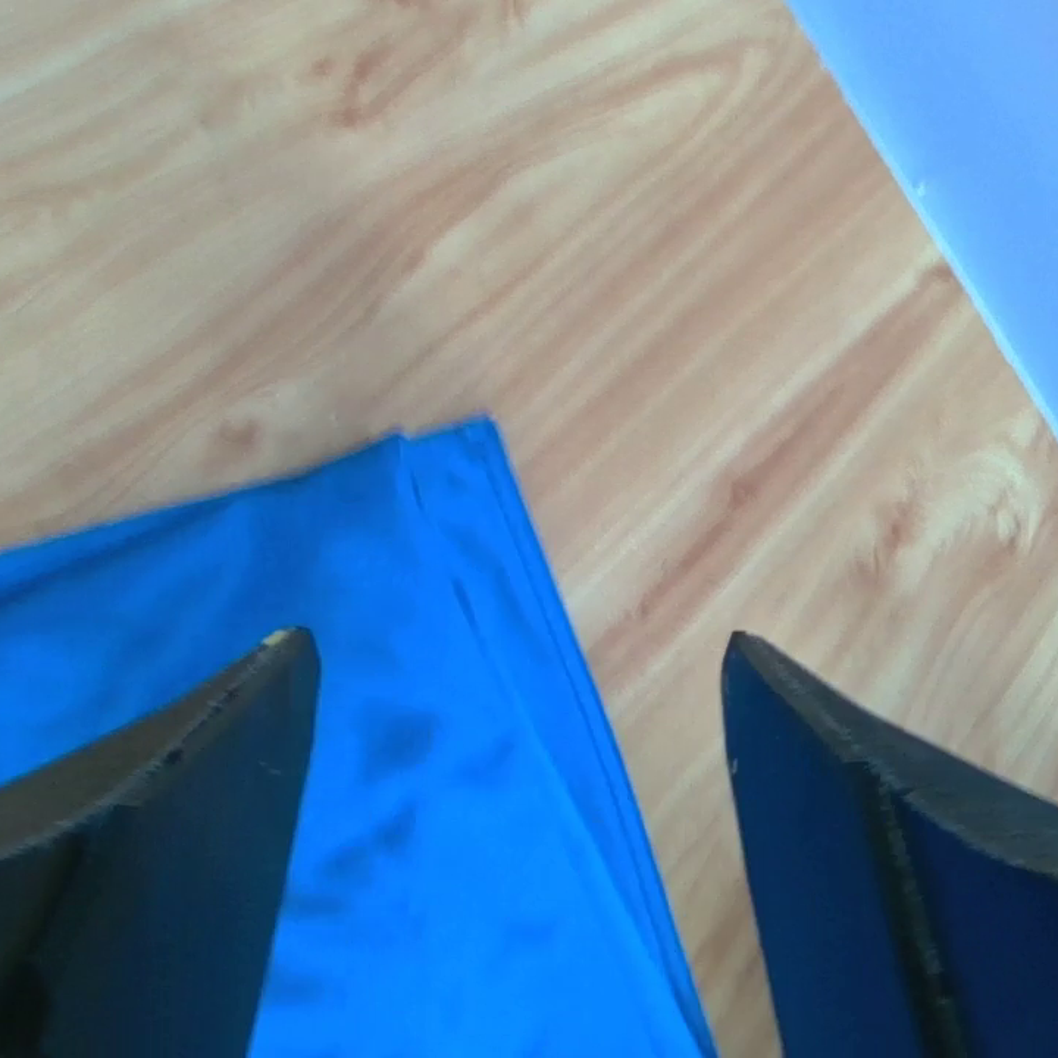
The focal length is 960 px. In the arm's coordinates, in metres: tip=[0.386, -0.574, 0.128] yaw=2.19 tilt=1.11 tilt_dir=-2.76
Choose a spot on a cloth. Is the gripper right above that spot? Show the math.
Cloth: pixel (473, 938)
Where the gripper would land: (342, 677)
Offset right in the image ≈ 0.040 m
Offset up in the image ≈ -0.068 m
Image right, in the arm's axes = (cos(yaw), sin(yaw)) = (cos(2.19), sin(2.19)) = (-0.580, 0.814)
Image up, in the arm's axes = (-sin(yaw), cos(yaw)) = (-0.814, -0.580)
Move = offset right × image right + offset up × image up = 0.040 × (-0.580, 0.814) + (-0.068) × (-0.814, -0.580) = (0.032, 0.072) m
New position = tip + move = (0.386, -0.574) + (0.032, 0.072) = (0.418, -0.502) m
Distance to move = √(0.032² + 0.072²) = 0.079 m
Lined up (within 0.02 m)? 0.079 ≥ 0.02, so no
